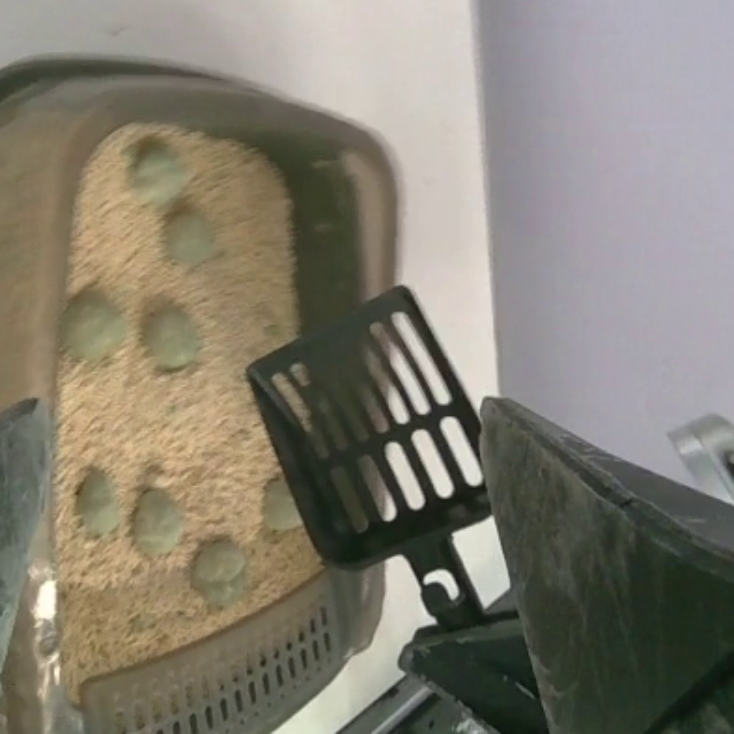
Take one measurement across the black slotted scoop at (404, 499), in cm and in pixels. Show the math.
Physical size: about 15.0 cm
Opposite edges: (320, 330), (467, 624)
Size in pixels = sqrt((467 - 320)^2 + (624 - 330)^2) = 329 px
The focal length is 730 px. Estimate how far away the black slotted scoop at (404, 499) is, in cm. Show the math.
Depth = focal length * physical size / size in pixels = 730 * 15.0 / 329 = 33.3 cm
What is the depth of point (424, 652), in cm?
32.1
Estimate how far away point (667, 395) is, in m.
0.694
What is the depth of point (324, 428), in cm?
35.6
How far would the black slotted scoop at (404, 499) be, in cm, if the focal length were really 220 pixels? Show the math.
Depth = focal length * physical size / size in pixels = 220 * 15.0 / 329 = 10.0 cm
